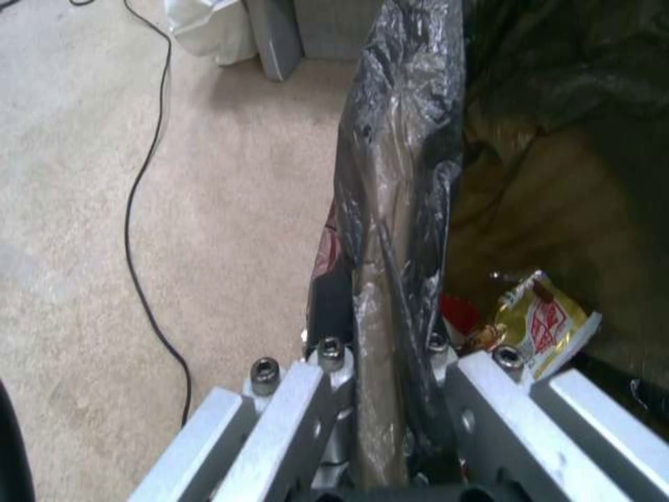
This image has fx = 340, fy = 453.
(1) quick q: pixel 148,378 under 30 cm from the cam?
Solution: no
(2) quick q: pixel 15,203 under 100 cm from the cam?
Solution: yes
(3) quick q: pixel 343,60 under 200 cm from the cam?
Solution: yes
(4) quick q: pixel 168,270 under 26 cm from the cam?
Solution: no
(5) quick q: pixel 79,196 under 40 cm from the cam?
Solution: no
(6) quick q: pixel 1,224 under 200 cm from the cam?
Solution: yes
